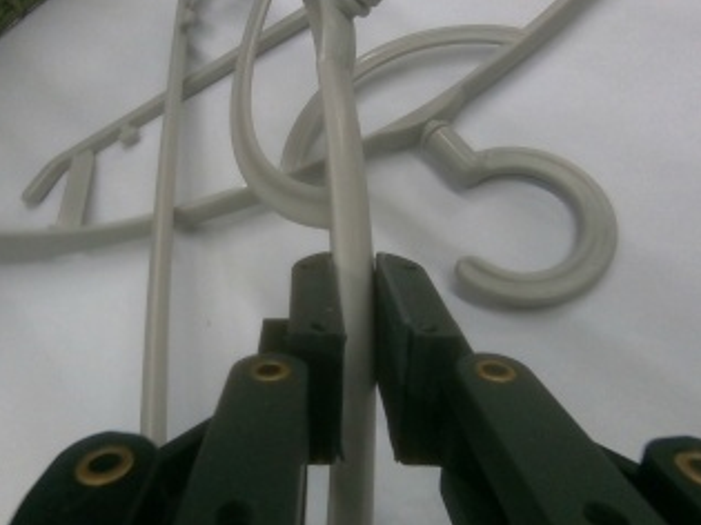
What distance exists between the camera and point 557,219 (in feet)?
0.593

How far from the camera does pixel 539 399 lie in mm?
65

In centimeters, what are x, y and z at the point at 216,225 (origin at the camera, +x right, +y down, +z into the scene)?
(-5.7, -1.6, 20.2)

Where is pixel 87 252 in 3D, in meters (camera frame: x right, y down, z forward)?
(-0.117, -0.004, 0.206)

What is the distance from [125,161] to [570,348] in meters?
0.207

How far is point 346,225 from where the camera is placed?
10.6cm

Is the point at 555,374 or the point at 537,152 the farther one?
the point at 537,152

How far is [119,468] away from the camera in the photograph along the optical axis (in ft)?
0.177

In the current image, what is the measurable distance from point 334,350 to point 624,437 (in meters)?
0.116

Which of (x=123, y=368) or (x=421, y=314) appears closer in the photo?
(x=421, y=314)

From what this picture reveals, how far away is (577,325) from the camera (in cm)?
16.4

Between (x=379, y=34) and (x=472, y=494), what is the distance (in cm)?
22.1

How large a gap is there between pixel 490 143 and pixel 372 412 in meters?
0.141

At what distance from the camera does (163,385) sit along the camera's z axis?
173 millimetres

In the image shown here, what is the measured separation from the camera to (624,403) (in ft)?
0.499

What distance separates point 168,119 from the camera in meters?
0.226

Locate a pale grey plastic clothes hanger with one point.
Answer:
[348, 203]

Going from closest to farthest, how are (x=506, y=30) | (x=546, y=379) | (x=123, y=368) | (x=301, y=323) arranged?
(x=301, y=323) < (x=546, y=379) < (x=123, y=368) < (x=506, y=30)
